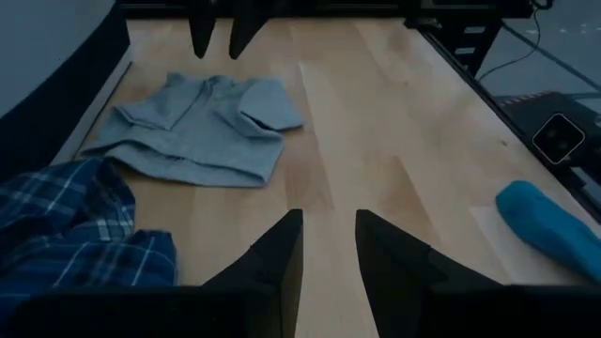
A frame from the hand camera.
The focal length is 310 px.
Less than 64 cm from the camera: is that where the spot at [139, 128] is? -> Yes.
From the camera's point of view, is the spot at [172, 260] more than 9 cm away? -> Yes.
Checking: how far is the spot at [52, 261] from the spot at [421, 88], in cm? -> 44.2 cm or so.
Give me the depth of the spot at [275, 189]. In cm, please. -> Approximately 29.2 cm.
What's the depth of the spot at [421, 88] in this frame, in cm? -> About 43.4 cm from the camera.
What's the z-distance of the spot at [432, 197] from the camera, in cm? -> Depth: 29.1 cm.
